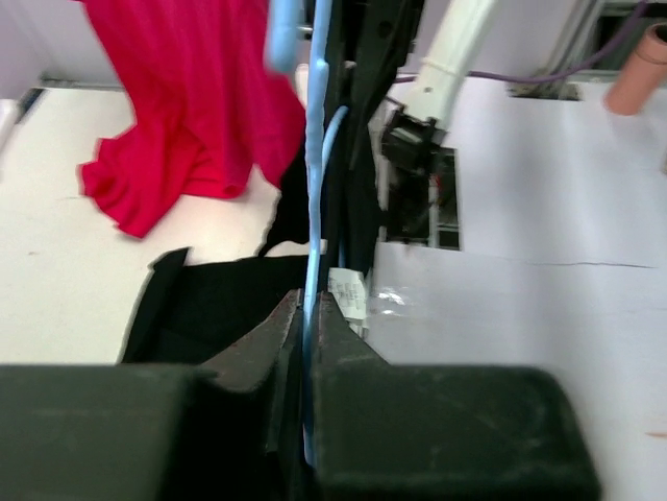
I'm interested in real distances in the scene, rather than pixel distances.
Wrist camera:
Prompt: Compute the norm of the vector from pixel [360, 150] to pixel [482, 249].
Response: around 42.3 centimetres

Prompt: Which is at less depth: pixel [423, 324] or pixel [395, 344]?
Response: pixel [395, 344]

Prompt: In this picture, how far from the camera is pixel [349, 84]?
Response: around 23.0 centimetres

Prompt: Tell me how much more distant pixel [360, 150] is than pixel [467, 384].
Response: around 20.5 centimetres

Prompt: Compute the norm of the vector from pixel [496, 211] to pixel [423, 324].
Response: around 23.3 centimetres

